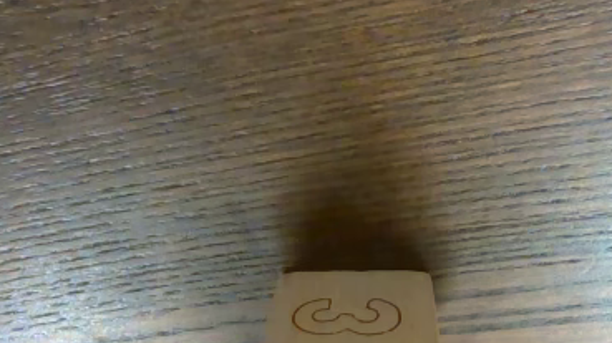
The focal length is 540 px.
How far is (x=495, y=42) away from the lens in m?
0.09

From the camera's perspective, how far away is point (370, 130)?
95mm

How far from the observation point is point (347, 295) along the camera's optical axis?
9.6 centimetres

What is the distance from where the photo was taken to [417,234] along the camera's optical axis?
101 millimetres

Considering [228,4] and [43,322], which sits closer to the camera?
[228,4]

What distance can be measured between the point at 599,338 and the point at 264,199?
0.07 meters

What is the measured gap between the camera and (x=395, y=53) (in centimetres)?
8.9

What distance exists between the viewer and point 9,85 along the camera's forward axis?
100mm

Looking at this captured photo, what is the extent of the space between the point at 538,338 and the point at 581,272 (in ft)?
0.06

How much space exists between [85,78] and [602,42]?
87mm

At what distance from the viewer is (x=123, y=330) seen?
0.394ft

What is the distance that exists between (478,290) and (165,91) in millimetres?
70

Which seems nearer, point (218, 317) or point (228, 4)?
point (228, 4)

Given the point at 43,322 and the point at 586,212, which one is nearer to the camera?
the point at 586,212

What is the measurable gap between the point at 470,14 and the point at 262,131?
40 millimetres

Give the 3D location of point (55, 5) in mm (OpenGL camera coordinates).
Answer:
(-41, 27, -94)

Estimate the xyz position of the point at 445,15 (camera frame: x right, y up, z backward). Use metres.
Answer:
(0.022, 0.025, -0.086)

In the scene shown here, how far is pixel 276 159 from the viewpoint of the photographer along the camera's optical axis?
3.92 inches

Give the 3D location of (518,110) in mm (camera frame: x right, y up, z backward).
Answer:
(36, 10, -90)

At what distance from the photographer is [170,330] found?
0.12 metres
